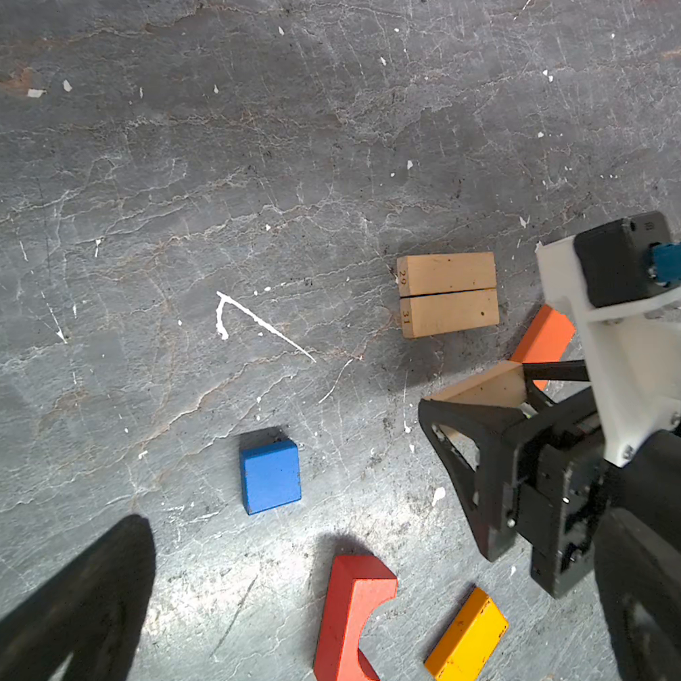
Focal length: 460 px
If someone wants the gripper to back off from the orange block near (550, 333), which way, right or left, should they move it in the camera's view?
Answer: left
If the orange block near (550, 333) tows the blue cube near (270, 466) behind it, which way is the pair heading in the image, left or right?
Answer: right
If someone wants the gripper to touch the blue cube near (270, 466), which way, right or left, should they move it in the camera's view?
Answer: left
